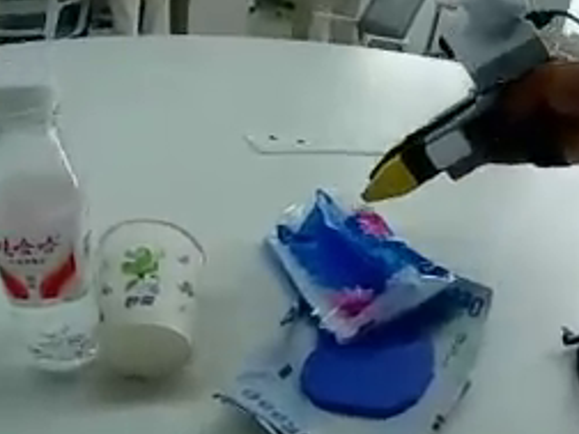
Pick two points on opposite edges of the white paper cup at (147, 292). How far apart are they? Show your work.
Actual size ≈ 9.5 cm
Opposite edges: (138, 376), (155, 221)
Apparent size = √((155 − 138)² + (376 − 221)²) = 156 px
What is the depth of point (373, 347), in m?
0.316
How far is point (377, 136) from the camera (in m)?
0.634
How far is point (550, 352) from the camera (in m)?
0.354
